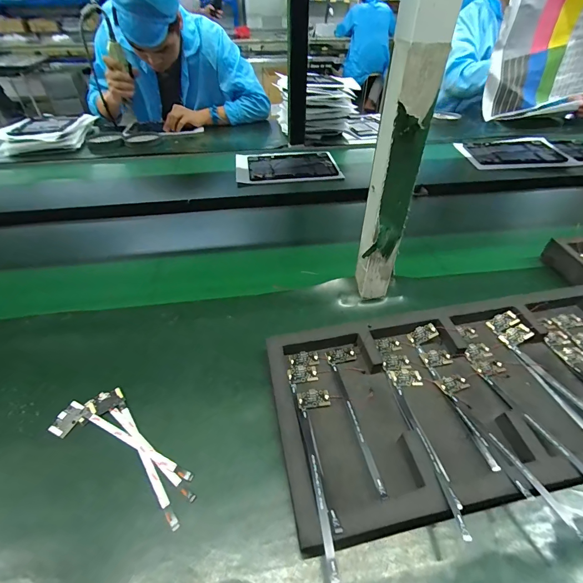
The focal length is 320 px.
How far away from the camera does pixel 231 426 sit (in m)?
0.376

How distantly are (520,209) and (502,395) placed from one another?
135.6 cm

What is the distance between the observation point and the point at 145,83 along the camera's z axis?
1.275 meters

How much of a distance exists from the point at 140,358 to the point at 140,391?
47 mm

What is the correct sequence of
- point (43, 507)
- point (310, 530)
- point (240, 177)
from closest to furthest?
point (310, 530), point (43, 507), point (240, 177)

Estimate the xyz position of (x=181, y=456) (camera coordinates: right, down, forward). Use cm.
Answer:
(-11.9, 17.9, 35.0)

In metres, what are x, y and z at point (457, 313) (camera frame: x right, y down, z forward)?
(0.229, 0.031, 0.446)

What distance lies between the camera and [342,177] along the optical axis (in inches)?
33.98

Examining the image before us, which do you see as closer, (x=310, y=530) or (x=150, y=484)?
(x=310, y=530)

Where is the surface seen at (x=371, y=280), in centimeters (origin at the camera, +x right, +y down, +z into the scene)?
(11.6, -1.7, 46.9)

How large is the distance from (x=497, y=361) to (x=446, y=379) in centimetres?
7.8

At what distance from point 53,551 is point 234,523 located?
0.165 meters

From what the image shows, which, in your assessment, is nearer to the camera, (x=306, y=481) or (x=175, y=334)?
(x=306, y=481)

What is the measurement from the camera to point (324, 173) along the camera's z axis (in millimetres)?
889

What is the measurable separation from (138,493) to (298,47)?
1.010m

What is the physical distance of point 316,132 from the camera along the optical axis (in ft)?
3.459

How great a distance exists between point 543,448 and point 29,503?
1.687 feet

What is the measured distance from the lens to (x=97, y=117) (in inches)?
50.04

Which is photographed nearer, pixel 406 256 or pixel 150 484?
pixel 150 484

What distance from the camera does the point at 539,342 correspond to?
1.420 ft

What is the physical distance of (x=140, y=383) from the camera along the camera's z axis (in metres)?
0.412

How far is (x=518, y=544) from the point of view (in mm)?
294

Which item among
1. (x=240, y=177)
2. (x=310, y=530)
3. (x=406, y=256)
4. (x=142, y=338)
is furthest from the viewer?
(x=240, y=177)
